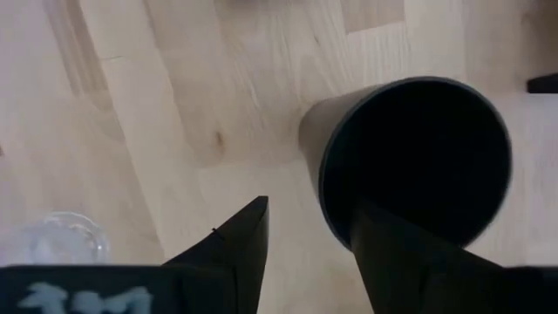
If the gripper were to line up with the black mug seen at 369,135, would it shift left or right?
right
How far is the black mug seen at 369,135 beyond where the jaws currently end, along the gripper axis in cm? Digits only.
11.7
